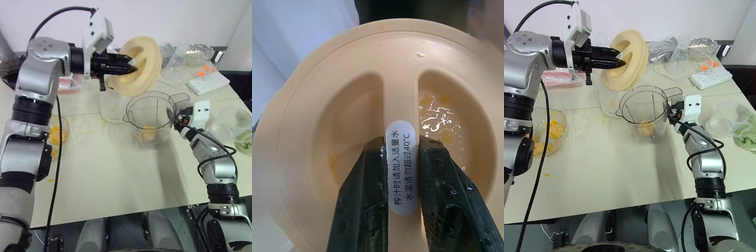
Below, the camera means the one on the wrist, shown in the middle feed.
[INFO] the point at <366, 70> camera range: 10 centimetres
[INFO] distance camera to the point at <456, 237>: 6 centimetres
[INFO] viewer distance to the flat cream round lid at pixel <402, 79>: 10 centimetres
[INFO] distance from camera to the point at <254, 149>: 10 centimetres
